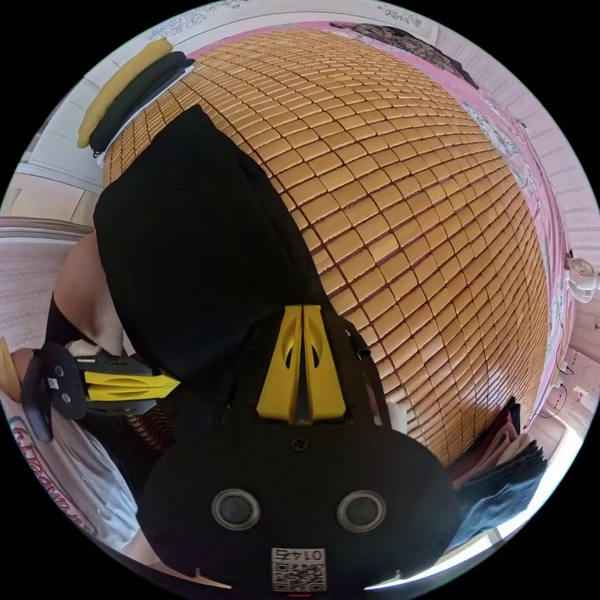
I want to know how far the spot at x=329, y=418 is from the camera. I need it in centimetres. 6 cm
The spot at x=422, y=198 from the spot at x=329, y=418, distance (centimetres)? 28 cm
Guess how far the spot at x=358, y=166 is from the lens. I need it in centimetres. 18 cm
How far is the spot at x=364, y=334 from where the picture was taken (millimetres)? 199 mm
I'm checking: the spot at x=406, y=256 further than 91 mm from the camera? Yes
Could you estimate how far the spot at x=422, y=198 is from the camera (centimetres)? 18 cm
